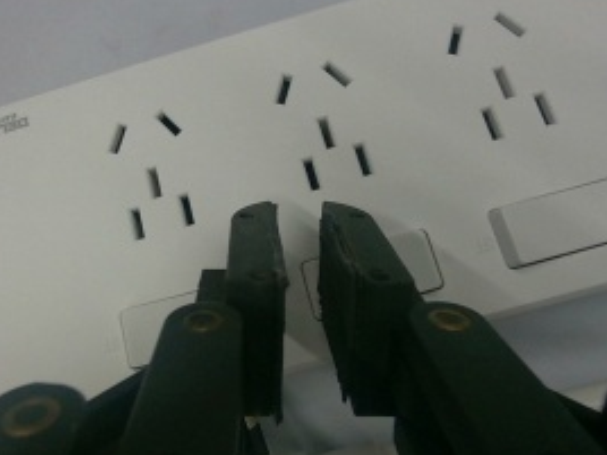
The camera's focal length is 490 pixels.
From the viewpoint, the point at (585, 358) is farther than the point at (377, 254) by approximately 0.055 m.
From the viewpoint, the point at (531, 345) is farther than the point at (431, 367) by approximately 0.072 m.
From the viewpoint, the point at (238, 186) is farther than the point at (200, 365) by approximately 0.059 m.
